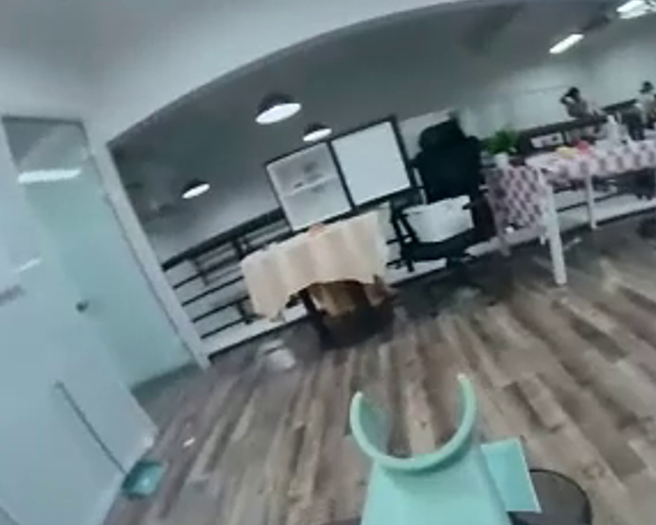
Say the depth of pixel (385,162).
=> 2.02 m
How far is pixel (284,355) from me, looking through this camera?
=> 2.59 m
I need to know: is pixel (558,215) over 2 m from the camera? Answer yes or no.
=> Yes
Depth-wise, pixel (615,355) or pixel (410,275): which comes first?
=> Pixel (615,355)
In this picture, how far from the camera is pixel (599,438)?
=> 0.75 m
